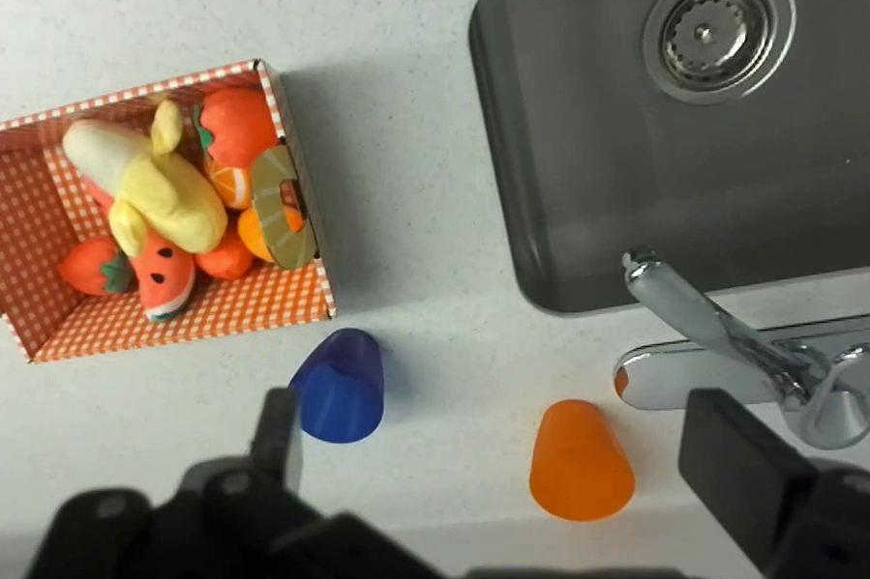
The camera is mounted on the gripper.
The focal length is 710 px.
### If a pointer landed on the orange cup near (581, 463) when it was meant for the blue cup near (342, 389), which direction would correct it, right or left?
left

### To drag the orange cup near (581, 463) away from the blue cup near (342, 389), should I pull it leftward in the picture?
no

